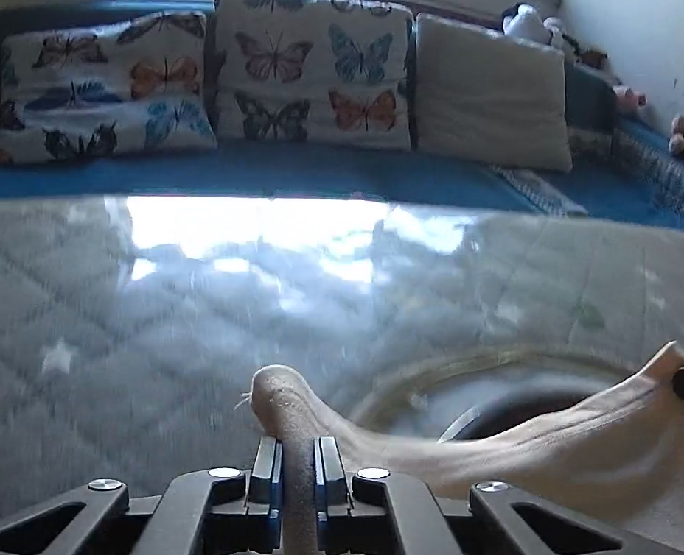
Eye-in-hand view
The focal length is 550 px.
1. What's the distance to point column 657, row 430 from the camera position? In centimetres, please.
I'd say 23.7 centimetres.
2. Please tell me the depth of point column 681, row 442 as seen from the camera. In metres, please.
About 0.234 metres from the camera.
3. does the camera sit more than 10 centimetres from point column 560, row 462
yes
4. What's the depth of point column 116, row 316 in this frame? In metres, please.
Maybe 0.290 metres.
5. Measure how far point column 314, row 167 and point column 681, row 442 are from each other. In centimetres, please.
127.8 centimetres
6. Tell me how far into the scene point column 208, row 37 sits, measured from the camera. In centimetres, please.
Somewhere near 148.7 centimetres.
